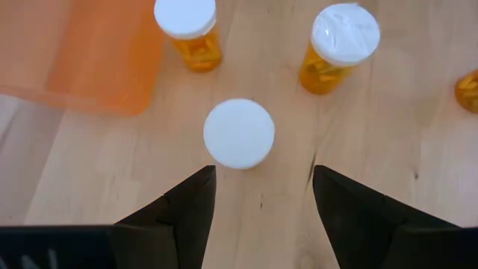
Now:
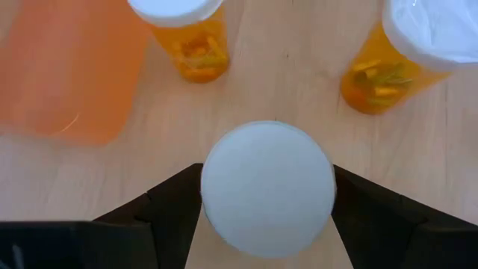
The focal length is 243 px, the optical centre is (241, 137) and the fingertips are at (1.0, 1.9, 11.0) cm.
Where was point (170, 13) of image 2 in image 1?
[184, 31]
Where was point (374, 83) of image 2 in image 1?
[320, 72]
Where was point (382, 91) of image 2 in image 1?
[325, 78]
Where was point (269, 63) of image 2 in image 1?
[251, 57]
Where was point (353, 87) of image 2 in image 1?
[306, 76]
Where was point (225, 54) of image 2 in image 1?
[219, 53]
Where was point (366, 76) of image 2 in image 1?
[315, 68]
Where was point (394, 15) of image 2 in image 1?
[314, 33]
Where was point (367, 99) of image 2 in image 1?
[315, 83]
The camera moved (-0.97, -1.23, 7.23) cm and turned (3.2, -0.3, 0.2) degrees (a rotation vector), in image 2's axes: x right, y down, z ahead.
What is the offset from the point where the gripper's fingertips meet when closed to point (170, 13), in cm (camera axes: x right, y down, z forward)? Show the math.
Match in image 1: (184, 31)
Lens distortion: small
Without the rotation = (184, 31) rotated by (-3.2, 0.3, -0.2) degrees = (186, 47)
Shift in y = 47 - 13 = 34 px
Pixels from centre = 47 - 137 = -90 px
Depth = (focal length * move down - pixels from centre * move ahead) / shift = (243 * (-1.23) - (-90) * 7.23) / 34 = (-298.89 - (-650.7)) / 34 = 351.81 / 34 = 10.3 cm
Right of the camera = (x - centre x) * depth / focal length = (170 - 241) * 10.3 / 243 = -3.0 cm
Down from the camera = (y - centre y) * depth / focal length = (13 - 137) * 10.3 / 243 = -5.3 cm
Offset = (right, down, depth) - fingertips = (-3.0, -5.3, 10.3) - (1.0, 1.9, 11.0) = (-4.0, -7.2, -0.7) cm
If I closed now, would that point be between the fingertips? no
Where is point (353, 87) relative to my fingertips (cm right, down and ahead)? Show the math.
Match in image 1: (306, 76)
Lens distortion: small
Without the rotation = (306, 76) rotated by (-3.2, 0.3, -0.2) degrees = (306, 90)
Shift in x = 306 - 353 = -47 px
Pixels from centre = 306 - 241 = 65 px
Depth = (focal length * move right - pixels from centre * move ahead) / shift = (243 * (-0.97) - 65 * 7.23) / (-47) = (-235.71 - 469.95) / (-47) = -705.66 / (-47) = 15.0 cm
Right of the camera = (x - centre x) * depth / focal length = (353 - 241) * 15.0 / 243 = 6.9 cm
Down from the camera = (y - centre y) * depth / focal length = (87 - 137) * 15.0 / 243 = -3.1 cm
Offset = (right, down, depth) - fingertips = (6.9, -3.1, 15.0) - (1.0, 1.9, 11.0) = (5.9, -5.0, 4.0) cm
If I closed now, would that point be between the fingertips? no
